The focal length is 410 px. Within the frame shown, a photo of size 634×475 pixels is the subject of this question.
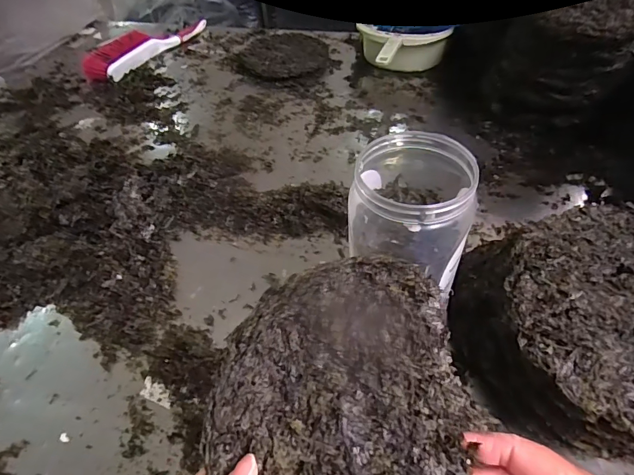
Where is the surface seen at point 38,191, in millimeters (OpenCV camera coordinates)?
(-423, -70, 621)

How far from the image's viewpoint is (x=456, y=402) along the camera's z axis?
241 millimetres

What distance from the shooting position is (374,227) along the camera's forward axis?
1.400 feet

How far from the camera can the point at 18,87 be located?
978 millimetres

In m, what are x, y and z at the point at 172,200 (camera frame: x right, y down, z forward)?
(-0.232, -0.060, 0.656)

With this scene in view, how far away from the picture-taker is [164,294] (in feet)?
1.805

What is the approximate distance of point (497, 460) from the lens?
22.9 centimetres

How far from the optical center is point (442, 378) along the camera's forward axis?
0.803 ft

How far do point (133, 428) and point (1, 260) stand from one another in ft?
1.100

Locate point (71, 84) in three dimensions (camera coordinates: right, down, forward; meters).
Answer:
(-0.586, -0.365, 0.974)

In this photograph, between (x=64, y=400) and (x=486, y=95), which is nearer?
(x=64, y=400)

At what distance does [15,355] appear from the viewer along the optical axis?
0.512 m

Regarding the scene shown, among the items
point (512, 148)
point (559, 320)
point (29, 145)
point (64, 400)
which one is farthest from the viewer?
point (29, 145)

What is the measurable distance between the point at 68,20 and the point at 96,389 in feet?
3.647

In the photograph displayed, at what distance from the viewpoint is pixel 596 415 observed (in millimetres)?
306

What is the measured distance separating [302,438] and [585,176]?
2.079 ft

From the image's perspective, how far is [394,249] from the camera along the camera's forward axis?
41.6 cm

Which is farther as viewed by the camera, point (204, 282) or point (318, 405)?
point (204, 282)

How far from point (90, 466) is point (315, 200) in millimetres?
429

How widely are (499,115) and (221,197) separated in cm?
50.8

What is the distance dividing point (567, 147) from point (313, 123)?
44.9cm

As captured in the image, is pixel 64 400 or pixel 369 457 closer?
pixel 369 457

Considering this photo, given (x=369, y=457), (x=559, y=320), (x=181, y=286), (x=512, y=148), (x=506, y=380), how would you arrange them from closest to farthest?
(x=369, y=457), (x=559, y=320), (x=506, y=380), (x=181, y=286), (x=512, y=148)
